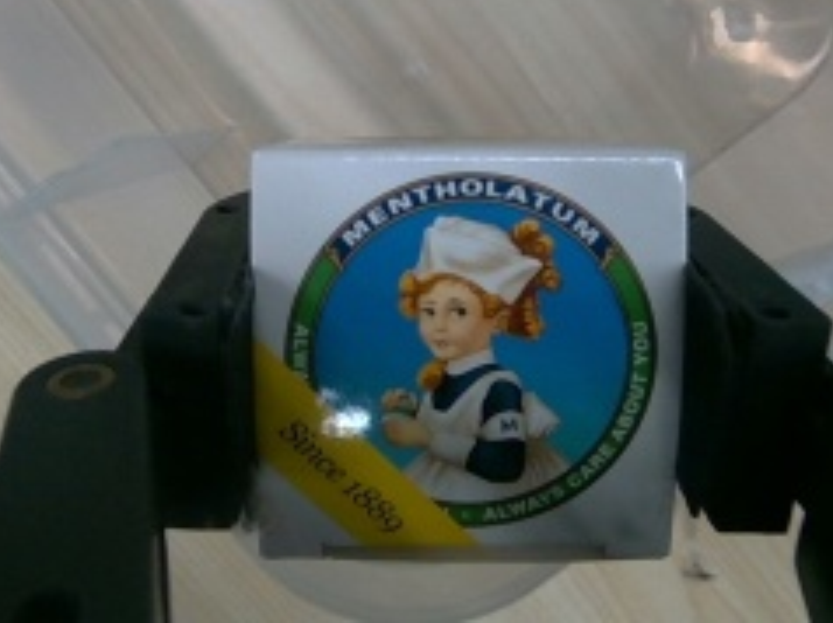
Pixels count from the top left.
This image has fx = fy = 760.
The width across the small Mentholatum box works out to 45 millimetres.
